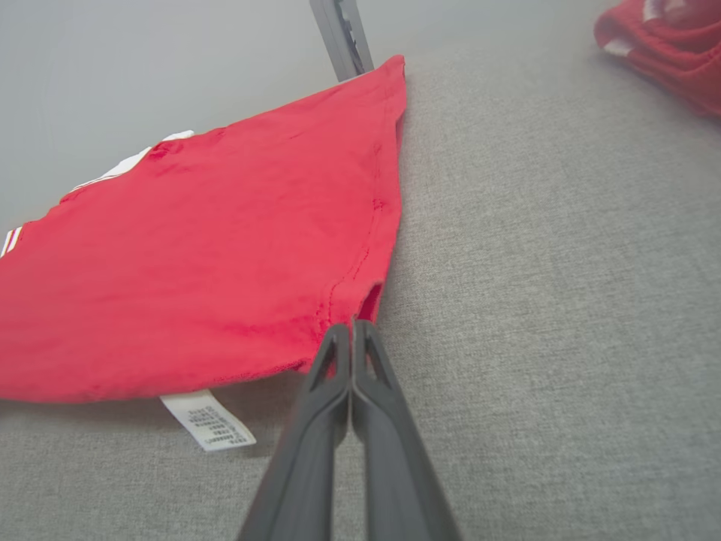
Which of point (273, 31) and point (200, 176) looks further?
point (273, 31)

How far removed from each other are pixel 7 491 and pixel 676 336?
322 millimetres

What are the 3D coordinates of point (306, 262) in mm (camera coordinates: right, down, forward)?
(-29, -4, 194)

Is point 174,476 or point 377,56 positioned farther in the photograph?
point 377,56

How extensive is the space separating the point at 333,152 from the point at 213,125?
1.969 feet

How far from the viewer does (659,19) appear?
21.1 centimetres

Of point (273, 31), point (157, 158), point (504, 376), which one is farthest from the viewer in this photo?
point (273, 31)

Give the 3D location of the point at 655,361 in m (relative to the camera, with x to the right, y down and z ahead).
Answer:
(0.101, 0.031, 0.125)

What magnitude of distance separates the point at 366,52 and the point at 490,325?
0.668m

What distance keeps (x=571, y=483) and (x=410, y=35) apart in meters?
0.719

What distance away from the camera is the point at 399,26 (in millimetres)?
649

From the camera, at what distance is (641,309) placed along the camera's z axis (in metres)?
0.138

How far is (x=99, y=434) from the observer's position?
178mm

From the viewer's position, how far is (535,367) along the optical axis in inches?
5.35

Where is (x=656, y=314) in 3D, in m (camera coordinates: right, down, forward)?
(0.108, 0.016, 0.135)

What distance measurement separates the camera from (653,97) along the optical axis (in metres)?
0.211

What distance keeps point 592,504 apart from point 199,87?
82.5 cm

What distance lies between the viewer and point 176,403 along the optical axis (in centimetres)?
13.4

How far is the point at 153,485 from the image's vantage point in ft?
0.501

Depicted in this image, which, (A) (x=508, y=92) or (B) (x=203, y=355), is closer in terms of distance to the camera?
(B) (x=203, y=355)

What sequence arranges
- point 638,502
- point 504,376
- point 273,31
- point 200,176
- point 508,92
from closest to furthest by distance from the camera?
point 638,502 → point 504,376 → point 508,92 → point 200,176 → point 273,31

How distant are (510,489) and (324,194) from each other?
184 millimetres

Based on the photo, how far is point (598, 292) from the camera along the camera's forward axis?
0.146 metres
